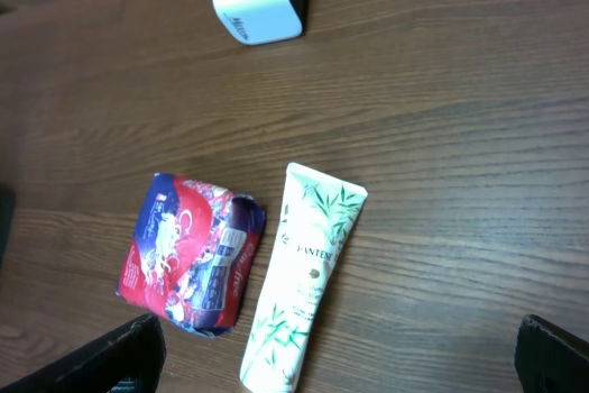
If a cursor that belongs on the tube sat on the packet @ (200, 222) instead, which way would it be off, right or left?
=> left
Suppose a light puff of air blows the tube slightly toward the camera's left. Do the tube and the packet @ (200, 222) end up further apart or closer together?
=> closer together
